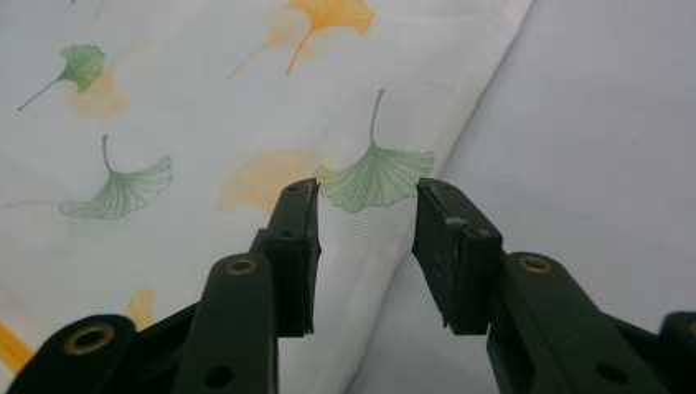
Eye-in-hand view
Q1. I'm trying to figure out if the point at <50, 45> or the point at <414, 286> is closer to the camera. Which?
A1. point at <414, 286>

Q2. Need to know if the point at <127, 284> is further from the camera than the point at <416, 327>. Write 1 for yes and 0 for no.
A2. 1

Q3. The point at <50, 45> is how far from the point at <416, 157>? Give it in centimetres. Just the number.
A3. 27.2

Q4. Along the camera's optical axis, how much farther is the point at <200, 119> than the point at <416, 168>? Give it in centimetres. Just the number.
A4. 3.8

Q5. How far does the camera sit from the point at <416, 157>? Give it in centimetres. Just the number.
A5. 15.5

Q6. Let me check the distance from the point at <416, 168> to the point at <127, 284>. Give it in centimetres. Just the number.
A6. 13.8

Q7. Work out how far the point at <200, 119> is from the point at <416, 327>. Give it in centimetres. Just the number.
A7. 14.9

